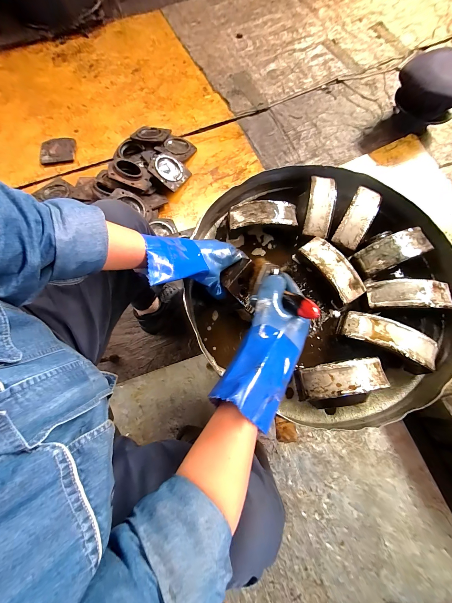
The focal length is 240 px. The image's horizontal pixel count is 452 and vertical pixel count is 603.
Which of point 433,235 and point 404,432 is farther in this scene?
point 404,432

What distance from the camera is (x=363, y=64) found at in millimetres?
1460

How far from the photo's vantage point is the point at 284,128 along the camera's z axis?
1.260 meters

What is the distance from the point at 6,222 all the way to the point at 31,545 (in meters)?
0.267

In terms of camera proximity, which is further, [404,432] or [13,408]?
[404,432]

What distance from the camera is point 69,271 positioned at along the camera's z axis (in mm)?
322

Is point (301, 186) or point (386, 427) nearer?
point (301, 186)

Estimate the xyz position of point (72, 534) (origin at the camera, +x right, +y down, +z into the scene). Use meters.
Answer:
(-0.111, 0.170, 0.175)

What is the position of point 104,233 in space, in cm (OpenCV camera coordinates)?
(-16.5, -9.2, 32.7)

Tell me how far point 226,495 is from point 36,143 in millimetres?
1839

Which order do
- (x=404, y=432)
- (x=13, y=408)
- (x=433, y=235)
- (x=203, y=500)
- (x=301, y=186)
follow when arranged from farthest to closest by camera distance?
1. (x=404, y=432)
2. (x=301, y=186)
3. (x=433, y=235)
4. (x=203, y=500)
5. (x=13, y=408)

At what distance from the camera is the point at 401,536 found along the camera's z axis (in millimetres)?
681

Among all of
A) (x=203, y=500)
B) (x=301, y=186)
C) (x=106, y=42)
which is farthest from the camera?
(x=106, y=42)

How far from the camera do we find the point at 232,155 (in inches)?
47.19

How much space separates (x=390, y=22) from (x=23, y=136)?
244.1cm

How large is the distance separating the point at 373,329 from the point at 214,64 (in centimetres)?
193.5

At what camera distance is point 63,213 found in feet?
0.980

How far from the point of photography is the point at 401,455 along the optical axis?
73.4 cm

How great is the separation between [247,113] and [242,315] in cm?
131.0

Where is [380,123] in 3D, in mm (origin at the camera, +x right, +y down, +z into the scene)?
(803, -922, 1246)

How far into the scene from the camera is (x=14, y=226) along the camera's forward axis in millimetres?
244

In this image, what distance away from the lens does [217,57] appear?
62.93 inches

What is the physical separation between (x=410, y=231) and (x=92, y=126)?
1670 mm
